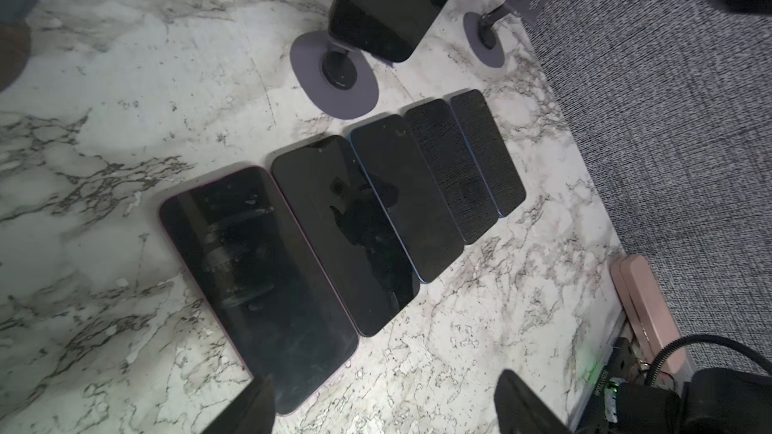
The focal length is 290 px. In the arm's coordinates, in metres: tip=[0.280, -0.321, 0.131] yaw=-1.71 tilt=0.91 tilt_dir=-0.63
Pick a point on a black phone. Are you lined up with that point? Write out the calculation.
Black phone: pixel (318, 174)
Going straight down, the gripper lands at: (287, 355)
Offset right in the image ≈ 0.011 m
Offset up in the image ≈ 0.123 m
Image right, in the arm's axes = (cos(yaw), sin(yaw)) = (cos(-1.71), sin(-1.71)) = (-0.139, -0.990)
Image up, in the arm's axes = (-sin(yaw), cos(yaw)) = (0.990, -0.139)
Move = offset right × image right + offset up × image up = 0.011 × (-0.139, -0.990) + 0.123 × (0.990, -0.139) = (0.120, -0.028) m
Target = tip + move = (0.280, -0.321) + (0.120, -0.028) = (0.400, -0.349) m
Length of the move = √(0.120² + (-0.028)²) = 0.123 m
Lined up (within 0.02 m)? 0.123 ≥ 0.02, so no
